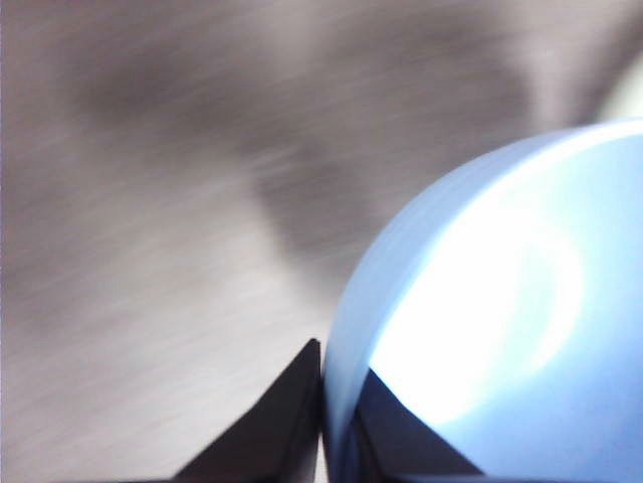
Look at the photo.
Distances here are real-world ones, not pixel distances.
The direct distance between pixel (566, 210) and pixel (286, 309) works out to 11.5 cm.
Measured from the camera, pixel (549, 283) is 16.2 cm away.
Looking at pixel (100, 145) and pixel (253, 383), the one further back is pixel (253, 383).
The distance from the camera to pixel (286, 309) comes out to 19.9 cm.
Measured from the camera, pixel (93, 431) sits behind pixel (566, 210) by 4.3 cm.
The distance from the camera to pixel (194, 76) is 17.5 cm.
